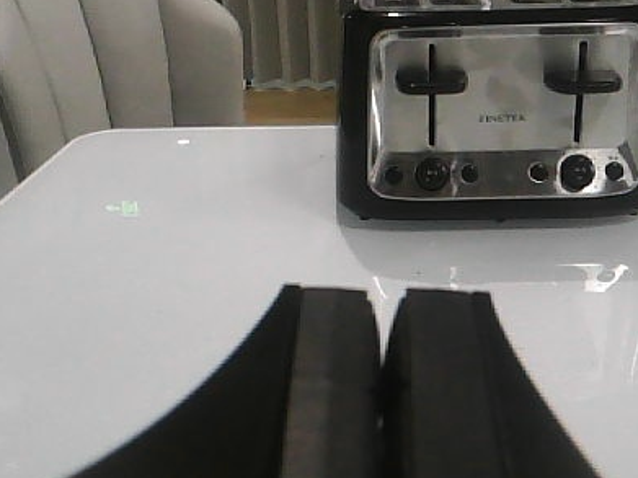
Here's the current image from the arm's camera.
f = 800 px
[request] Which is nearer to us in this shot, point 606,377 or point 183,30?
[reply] Checking point 606,377 against point 183,30, the one with less depth is point 606,377.
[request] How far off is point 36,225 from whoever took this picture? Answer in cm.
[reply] The camera sees point 36,225 at a depth of 69 cm.
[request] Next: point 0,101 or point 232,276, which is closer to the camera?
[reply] Looking at point 0,101 and point 232,276, the camera sits closer to point 232,276.
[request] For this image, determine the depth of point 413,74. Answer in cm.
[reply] Point 413,74 lies at roughly 60 cm from the camera.
